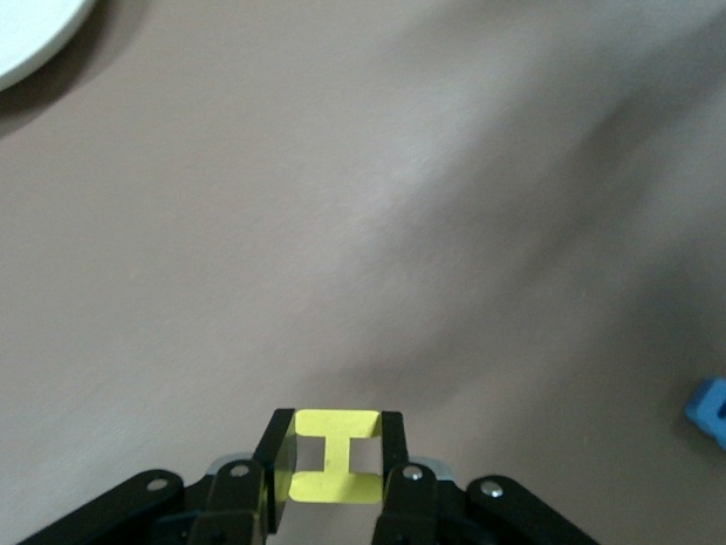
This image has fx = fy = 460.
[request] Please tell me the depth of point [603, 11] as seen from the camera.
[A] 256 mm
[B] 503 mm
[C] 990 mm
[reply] [A]
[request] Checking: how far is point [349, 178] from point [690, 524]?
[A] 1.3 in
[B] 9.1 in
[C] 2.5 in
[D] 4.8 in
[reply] [B]
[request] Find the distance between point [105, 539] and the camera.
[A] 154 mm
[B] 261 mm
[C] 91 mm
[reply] [C]
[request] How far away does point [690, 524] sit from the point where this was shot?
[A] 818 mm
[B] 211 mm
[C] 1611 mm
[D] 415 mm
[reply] [B]
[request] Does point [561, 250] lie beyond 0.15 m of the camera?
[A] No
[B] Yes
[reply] [B]
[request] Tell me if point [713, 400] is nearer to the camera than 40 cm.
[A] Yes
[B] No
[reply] [A]
